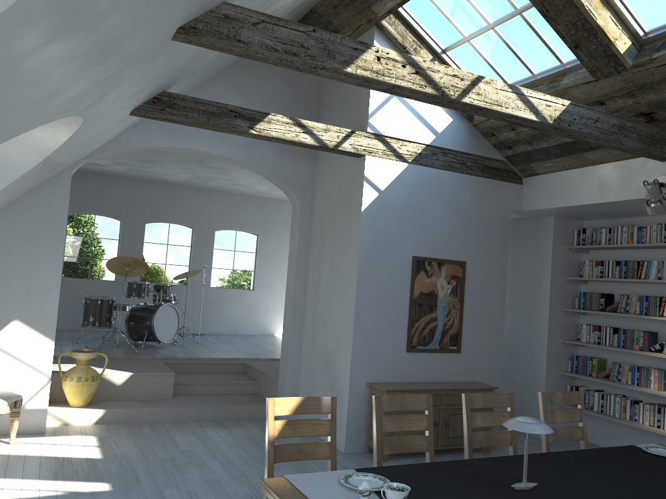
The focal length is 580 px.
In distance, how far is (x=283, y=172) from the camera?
7.01 metres

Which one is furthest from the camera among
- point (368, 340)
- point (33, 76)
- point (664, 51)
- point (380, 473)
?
point (368, 340)

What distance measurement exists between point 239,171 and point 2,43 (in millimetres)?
7718

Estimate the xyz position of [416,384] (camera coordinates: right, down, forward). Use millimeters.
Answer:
(885, 1436, 6107)

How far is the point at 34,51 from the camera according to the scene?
2.16 m

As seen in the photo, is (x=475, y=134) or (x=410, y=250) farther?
(x=475, y=134)

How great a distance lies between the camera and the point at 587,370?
7.02 m

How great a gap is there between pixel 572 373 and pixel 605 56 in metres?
3.91

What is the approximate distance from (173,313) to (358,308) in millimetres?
4412

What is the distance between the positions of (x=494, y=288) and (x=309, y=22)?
149 inches

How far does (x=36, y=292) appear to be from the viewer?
581cm

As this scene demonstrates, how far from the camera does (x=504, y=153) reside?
269 inches

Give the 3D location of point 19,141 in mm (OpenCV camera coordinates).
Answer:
(-2366, -811, 4348)

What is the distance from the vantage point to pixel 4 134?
9.92 ft

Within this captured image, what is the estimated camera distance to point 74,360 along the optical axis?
24.5ft

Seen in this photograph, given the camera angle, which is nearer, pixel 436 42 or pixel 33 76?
pixel 33 76

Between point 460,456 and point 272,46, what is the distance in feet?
15.1

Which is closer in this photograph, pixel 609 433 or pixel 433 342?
pixel 433 342

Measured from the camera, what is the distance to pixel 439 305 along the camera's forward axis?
6447 millimetres

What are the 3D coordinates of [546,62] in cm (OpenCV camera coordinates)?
(210, -185, 568)

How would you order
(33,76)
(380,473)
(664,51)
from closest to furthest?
1. (33,76)
2. (380,473)
3. (664,51)

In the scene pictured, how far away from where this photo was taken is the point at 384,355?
20.1ft

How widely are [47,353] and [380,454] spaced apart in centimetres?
384
